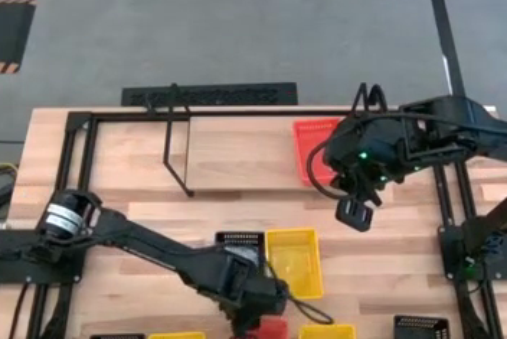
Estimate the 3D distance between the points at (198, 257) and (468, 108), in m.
0.441
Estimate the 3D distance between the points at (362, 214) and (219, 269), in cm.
24.3
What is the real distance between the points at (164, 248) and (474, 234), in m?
0.594
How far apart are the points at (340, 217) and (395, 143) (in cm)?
13.9
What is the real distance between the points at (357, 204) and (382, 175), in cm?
5.5
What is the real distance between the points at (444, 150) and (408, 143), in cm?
4.3
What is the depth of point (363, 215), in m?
0.662
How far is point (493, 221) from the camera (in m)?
0.838
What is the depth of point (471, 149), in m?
0.537
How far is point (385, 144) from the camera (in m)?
0.567
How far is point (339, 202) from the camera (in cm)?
66.5
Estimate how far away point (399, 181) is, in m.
0.651
